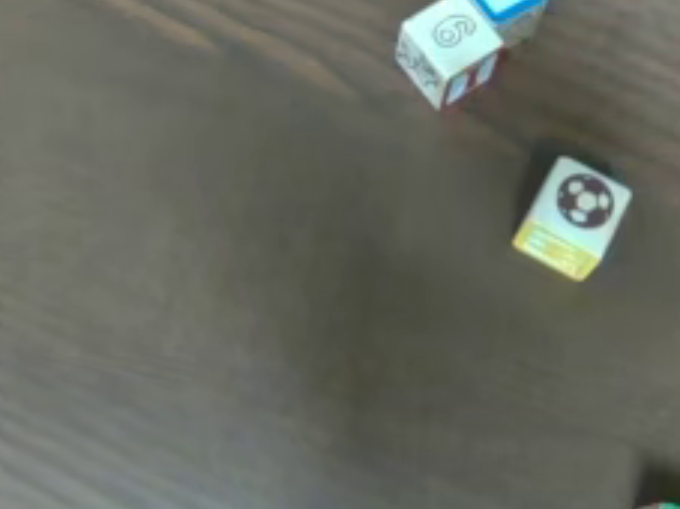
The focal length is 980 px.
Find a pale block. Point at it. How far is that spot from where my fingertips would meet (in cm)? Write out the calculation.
Where the fingertips would meet: at (383, 471), depth ~ 9.5 cm
Pale block: at (450, 46), depth ~ 38.1 cm
Ahead = object depth - fingertip depth = 38.1 - 9.5 = 28.6 cm
Right of the fingertips ~ 2.3 cm
Down from the fingertips ~ -6.5 cm
Total distance = sqrt(ahead**2 + right**2 + down**2) = sqrt(28.6**2 + 2.3**2 + (-6.5)**2) = 29.4 cm
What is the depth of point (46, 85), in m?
0.391
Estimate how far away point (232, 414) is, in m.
0.342
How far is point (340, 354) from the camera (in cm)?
35.5
